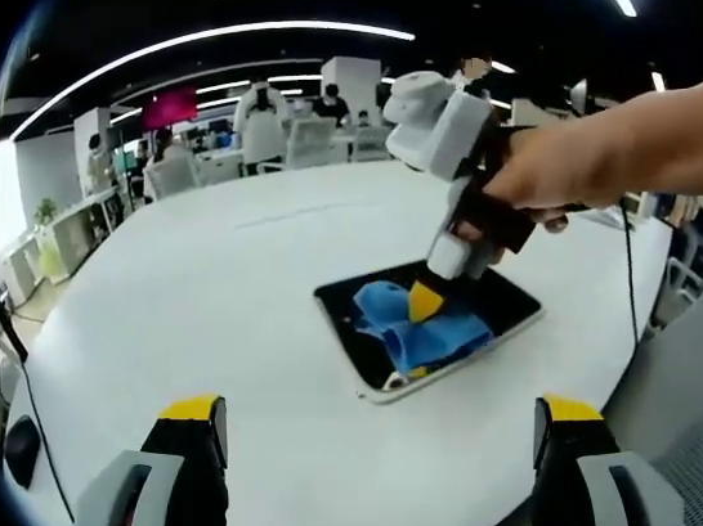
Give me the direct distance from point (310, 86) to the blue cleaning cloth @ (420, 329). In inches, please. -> 245.6
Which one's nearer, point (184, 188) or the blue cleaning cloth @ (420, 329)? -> blue cleaning cloth @ (420, 329)
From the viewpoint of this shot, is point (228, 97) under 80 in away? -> No
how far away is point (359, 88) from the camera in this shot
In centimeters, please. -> 485.0
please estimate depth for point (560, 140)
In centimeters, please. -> 11.4
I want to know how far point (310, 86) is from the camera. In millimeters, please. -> 4999
